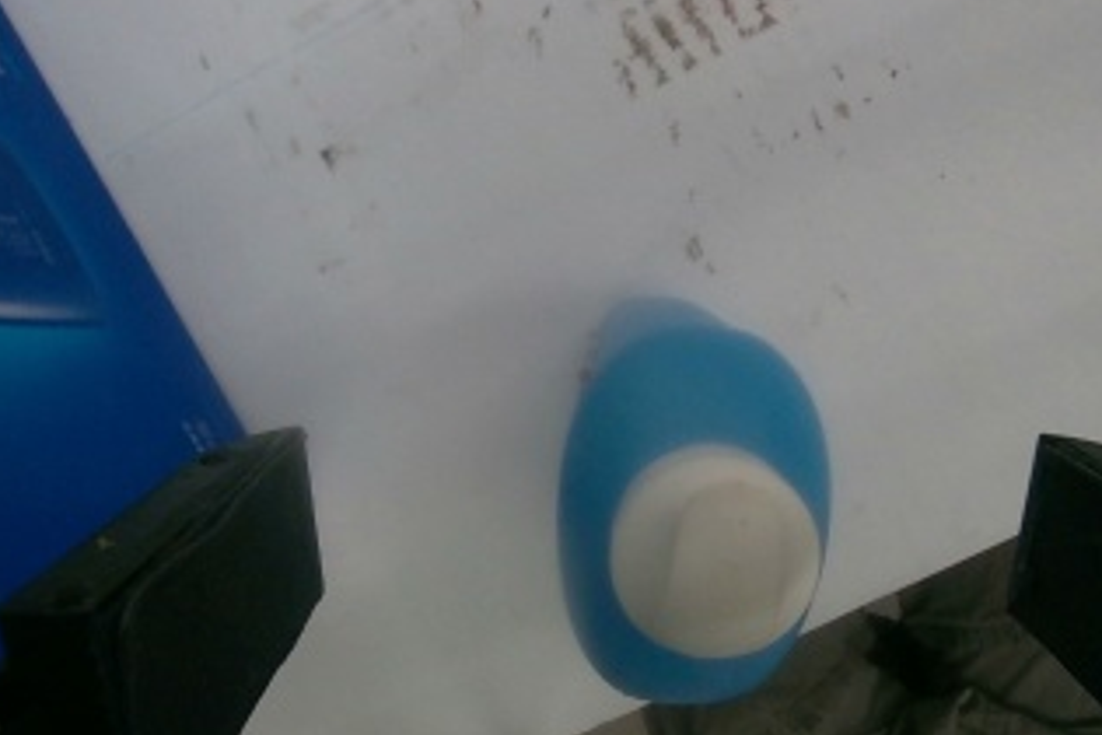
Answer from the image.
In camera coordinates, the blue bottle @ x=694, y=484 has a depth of 11.3 centimeters.
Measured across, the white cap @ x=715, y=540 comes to 3.0 centimeters.
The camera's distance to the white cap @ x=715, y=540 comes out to 11.1 centimeters.
